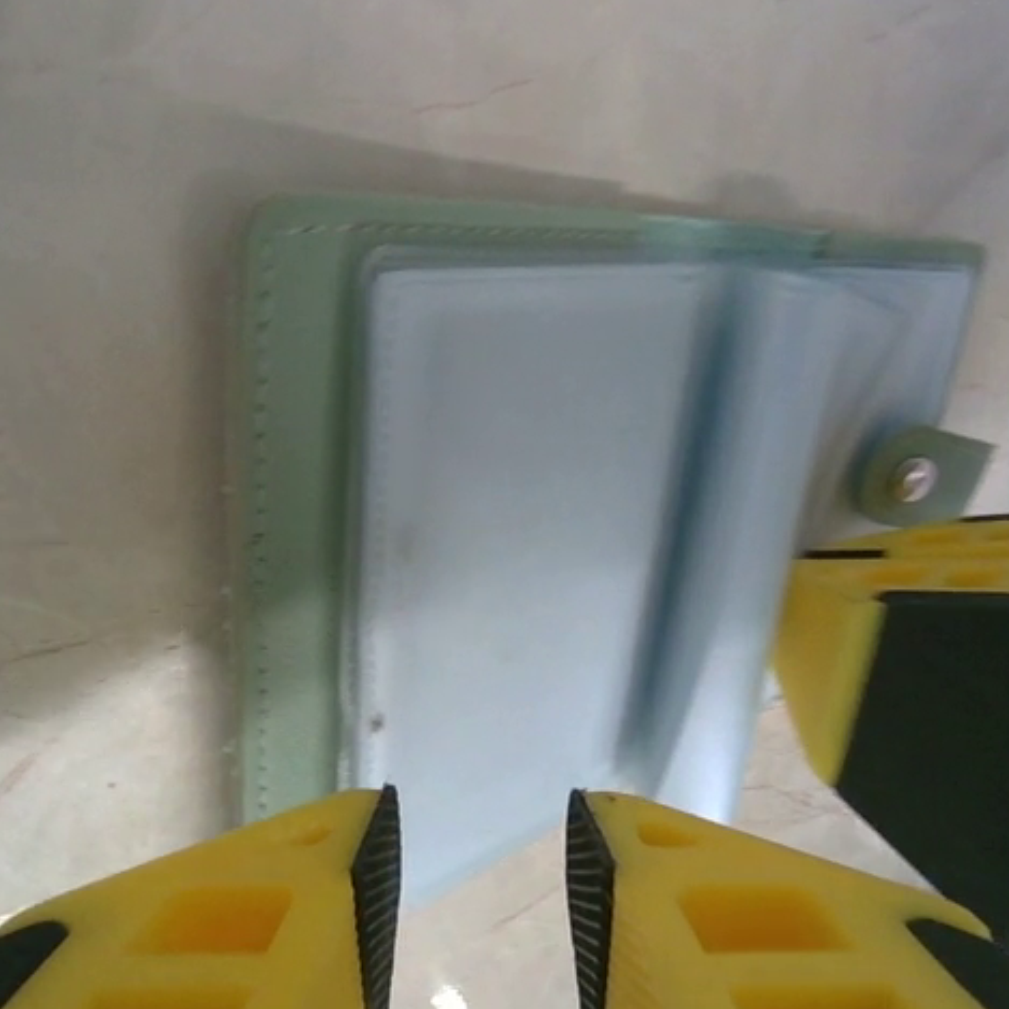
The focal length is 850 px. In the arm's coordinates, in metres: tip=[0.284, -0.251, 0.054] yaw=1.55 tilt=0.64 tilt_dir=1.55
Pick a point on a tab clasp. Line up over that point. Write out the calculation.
Tab clasp: pixel (921, 474)
Where the gripper would land: (354, 700)
Gap right in the picture ≈ 0.121 m
Gap up in the picture ≈ 0.006 m
Picture right, in the arm's axes = (cos(yaw), sin(yaw)) = (cos(1.55), sin(1.55)) = (0.021, 1.000)
Picture up, in the arm's axes = (-sin(yaw), cos(yaw)) = (-1.000, 0.021)
Move = gap right · picture right + gap up · picture up = 0.121 · (0.021, 1.000) + 0.006 · (-1.000, 0.021) = (-0.003, 0.121) m
Target = tip + move = (0.284, -0.251) + (-0.003, 0.121) = (0.281, -0.130) m
Length of the move = √((-0.003)² + 0.121²) = 0.121 m
Lined up before the move (within 0.02 m)? 0.121 ≥ 0.02, so no
